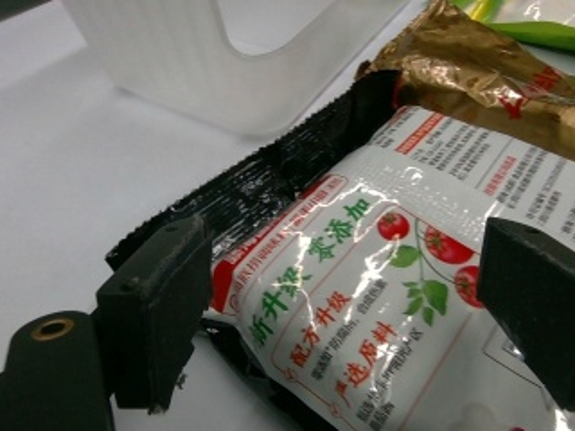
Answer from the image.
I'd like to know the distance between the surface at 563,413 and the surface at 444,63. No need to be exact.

Estimated: 6 inches.

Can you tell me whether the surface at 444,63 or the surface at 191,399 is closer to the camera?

That's the surface at 191,399.

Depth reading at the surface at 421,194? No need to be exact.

5 inches from the camera.

